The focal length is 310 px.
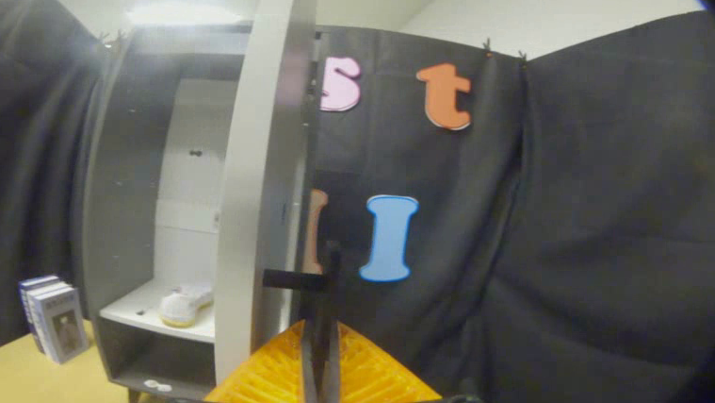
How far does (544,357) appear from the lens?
700 mm

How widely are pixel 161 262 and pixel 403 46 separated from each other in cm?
115.6

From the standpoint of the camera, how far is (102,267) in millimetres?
407

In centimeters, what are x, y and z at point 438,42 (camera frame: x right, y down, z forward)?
(33.9, -71.1, 104.5)

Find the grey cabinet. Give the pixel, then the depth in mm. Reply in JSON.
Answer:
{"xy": [114, 226], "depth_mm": 455}

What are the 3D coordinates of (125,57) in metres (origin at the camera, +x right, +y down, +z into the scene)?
(-0.396, -0.294, 0.368)

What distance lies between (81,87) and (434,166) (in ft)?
4.539

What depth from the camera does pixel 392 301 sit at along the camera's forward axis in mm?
985

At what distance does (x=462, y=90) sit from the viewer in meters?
1.021

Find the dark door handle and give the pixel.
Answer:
(299, 280)

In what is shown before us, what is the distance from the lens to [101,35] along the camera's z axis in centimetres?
73.8

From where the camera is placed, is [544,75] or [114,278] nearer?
[114,278]

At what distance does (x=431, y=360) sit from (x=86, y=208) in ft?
4.001

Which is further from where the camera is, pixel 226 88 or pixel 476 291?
pixel 476 291

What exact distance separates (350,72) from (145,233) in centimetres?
86.9

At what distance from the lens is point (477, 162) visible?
3.325 ft

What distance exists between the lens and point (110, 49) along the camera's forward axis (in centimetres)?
83.0

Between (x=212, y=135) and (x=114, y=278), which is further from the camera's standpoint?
(x=212, y=135)

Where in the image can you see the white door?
(268, 168)

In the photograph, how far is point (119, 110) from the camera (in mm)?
410
